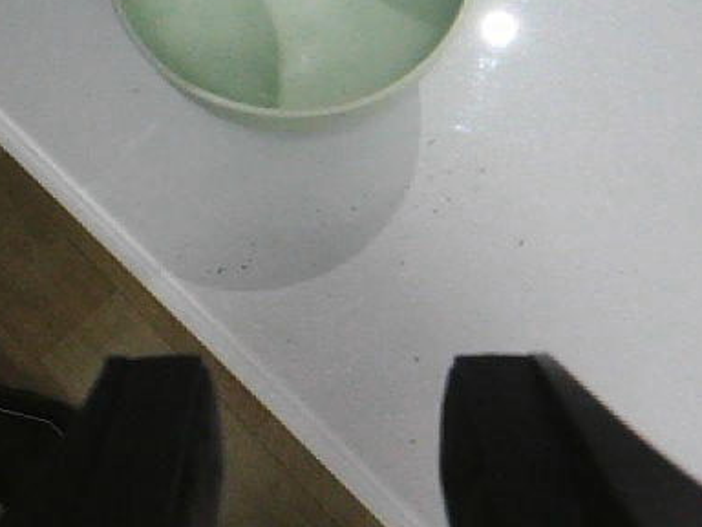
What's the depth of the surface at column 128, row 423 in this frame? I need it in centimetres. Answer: Looks like 9.4 centimetres.
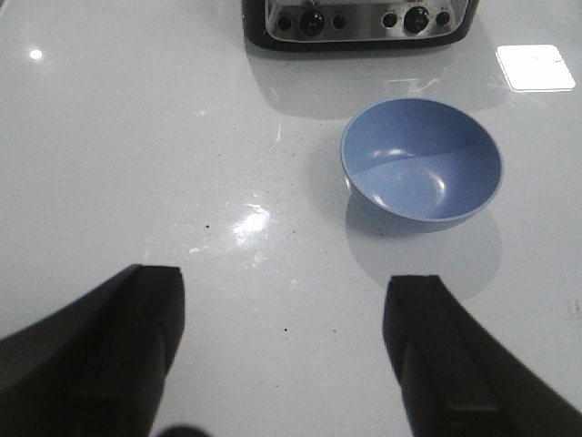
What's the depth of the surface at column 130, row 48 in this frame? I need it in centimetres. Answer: Looks like 53.9 centimetres.
